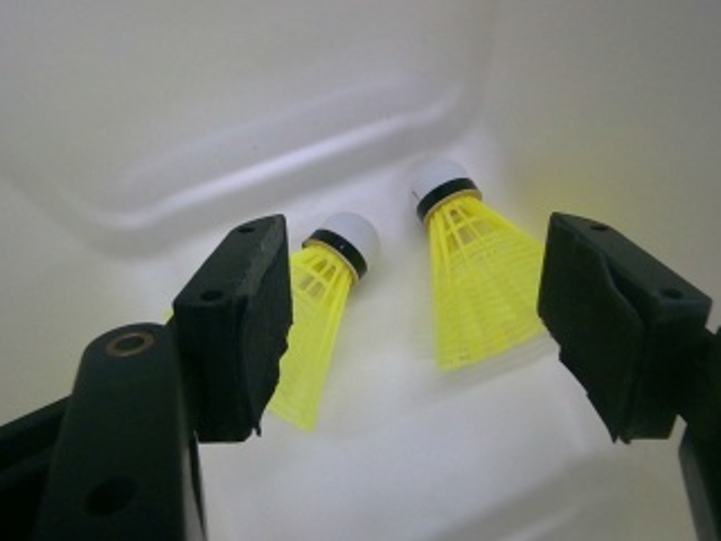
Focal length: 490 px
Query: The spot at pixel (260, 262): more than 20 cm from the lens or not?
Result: No.
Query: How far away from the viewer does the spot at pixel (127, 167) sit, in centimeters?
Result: 21.3 cm.
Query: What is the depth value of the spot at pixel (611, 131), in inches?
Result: 9.0 in.
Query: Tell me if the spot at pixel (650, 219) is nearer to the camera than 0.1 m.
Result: No.
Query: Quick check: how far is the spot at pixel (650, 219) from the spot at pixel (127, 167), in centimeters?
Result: 23.7 cm.
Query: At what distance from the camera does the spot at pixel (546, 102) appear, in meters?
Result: 0.230 m.
